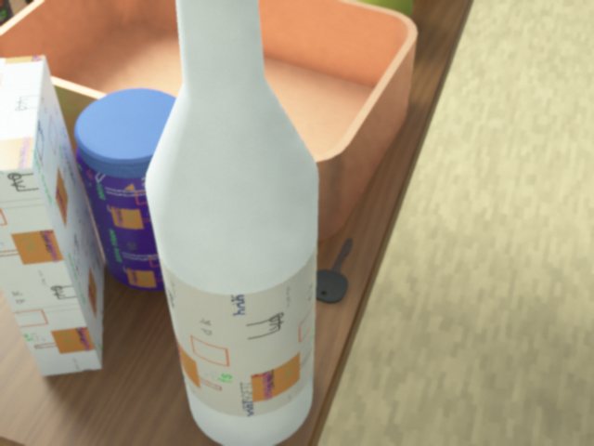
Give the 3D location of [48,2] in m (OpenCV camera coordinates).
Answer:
(-0.204, -0.181, 0.637)

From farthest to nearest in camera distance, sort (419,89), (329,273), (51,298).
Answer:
(419,89) → (329,273) → (51,298)

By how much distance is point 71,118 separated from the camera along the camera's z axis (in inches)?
22.69

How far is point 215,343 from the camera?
373mm

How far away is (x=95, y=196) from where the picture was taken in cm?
46.9

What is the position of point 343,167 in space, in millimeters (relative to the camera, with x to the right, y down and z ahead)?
(32, -37, 525)

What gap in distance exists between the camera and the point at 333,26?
25.58 inches

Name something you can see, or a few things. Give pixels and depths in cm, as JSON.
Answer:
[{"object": "key", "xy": [333, 279], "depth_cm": 53.5}]

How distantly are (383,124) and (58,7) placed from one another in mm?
293

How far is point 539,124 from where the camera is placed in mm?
1745

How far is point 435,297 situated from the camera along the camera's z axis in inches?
55.83

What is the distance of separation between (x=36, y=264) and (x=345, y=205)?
23.2 centimetres

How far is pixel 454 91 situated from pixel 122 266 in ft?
4.724

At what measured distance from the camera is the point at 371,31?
636 millimetres

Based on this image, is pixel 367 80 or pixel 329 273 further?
pixel 367 80

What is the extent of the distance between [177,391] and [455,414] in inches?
34.34

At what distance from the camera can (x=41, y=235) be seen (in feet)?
1.292

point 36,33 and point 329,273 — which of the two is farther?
point 36,33
